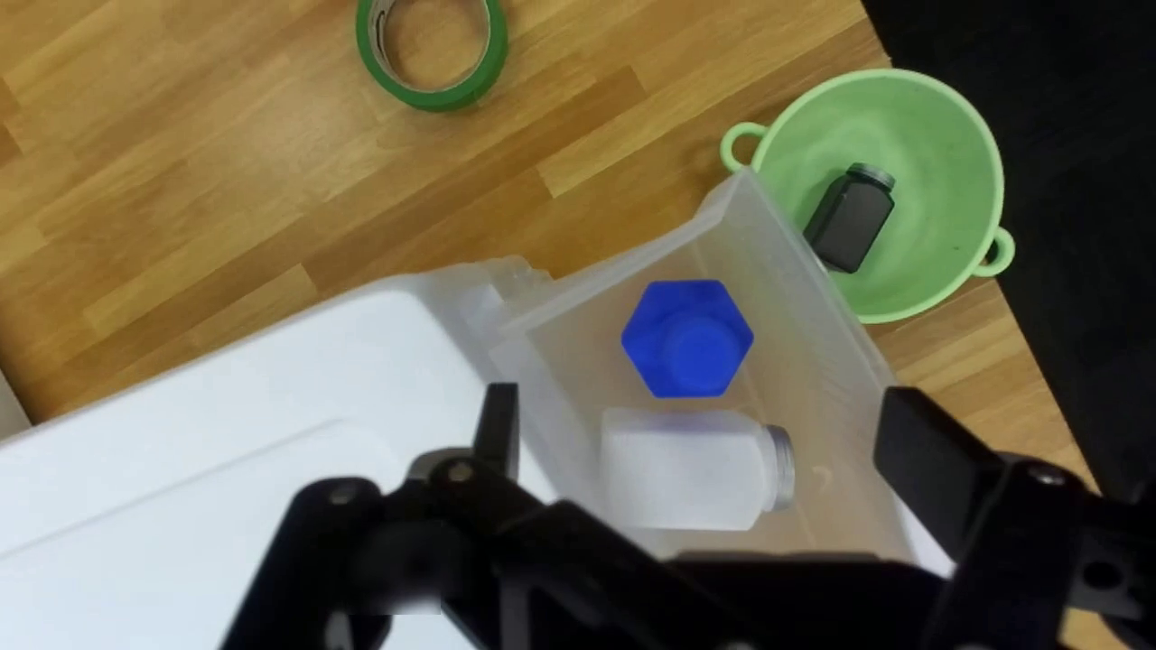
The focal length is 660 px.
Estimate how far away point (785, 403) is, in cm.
25.8
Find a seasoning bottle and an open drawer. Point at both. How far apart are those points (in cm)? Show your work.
Seasoning bottle: at (676, 468), depth ≈ 22.7 cm
Open drawer: at (804, 307), depth ≈ 20.7 cm
Difference in the image plane ≈ 6.6 cm
Depth difference = 22.7 - 20.7 = 2.0 cm
Total distance = sqrt(difference in the image plane^2 + depth difference^2) = sqrt(6.6^2 + 2.0^2) = 6.9 cm
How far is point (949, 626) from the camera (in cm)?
7.3
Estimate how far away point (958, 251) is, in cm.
43.5
